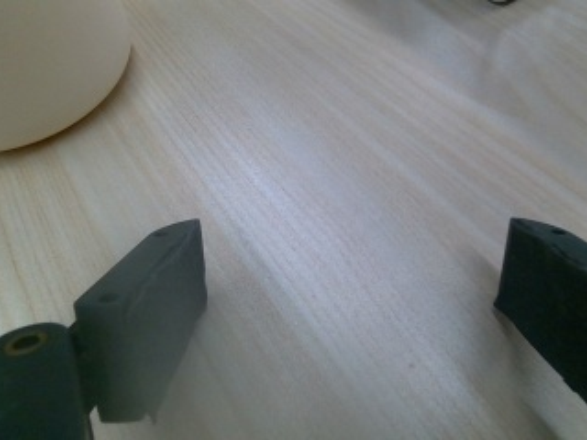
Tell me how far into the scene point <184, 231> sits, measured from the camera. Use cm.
Roughly 8.5cm from the viewpoint.
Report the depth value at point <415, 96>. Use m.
0.137m.
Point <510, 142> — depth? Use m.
The depth is 0.125m.
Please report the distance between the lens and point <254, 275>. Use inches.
4.3in, roughly.
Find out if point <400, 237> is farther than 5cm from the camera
Yes.
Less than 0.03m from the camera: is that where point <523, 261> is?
No.
